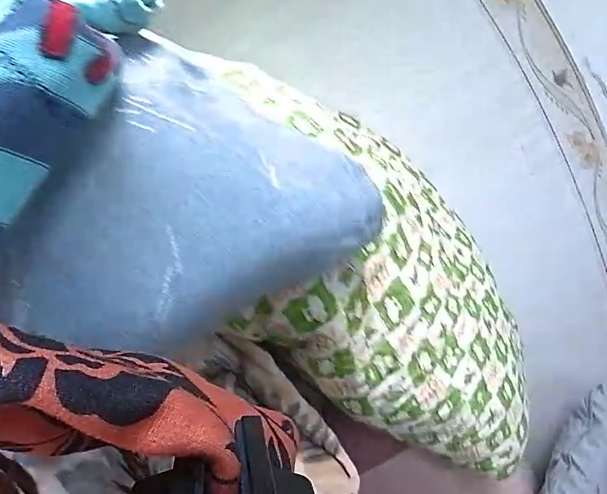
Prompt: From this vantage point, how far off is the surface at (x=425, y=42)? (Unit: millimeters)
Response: 691 millimeters

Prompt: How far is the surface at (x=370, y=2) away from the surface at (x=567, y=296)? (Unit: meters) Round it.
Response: 0.60 meters

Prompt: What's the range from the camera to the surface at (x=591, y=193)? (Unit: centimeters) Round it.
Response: 76 centimeters

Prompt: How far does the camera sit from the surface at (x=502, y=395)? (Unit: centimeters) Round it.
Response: 59 centimeters

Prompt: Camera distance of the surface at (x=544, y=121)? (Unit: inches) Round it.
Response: 28 inches

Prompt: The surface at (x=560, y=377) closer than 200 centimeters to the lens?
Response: yes

